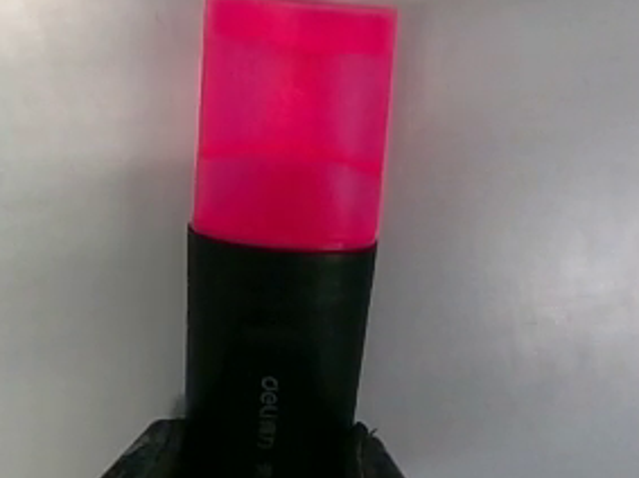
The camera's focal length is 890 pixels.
<question>Compare pixel [536, 375] with pixel [290, 388]: which one is closer to the camera?</question>
<answer>pixel [290, 388]</answer>
<question>Which is closer to the camera if you compare pixel [116, 55] and pixel [563, 341]?</question>
<answer>pixel [116, 55]</answer>
<question>Checking: how far is pixel [213, 10] from my camera right now? No need to be exact.</question>
<answer>roughly 12 cm</answer>
<question>So how far away from us is the pink-capped highlighter at [285, 231] in this picture? No need to be exact.</question>
<answer>roughly 12 cm</answer>
<question>What's the distance from my viewpoint to pixel [186, 379]? No need to be exact.</question>
<answer>roughly 14 cm</answer>
<question>From the camera, how far is pixel [281, 352]? No need to be exact.</question>
<answer>roughly 13 cm</answer>
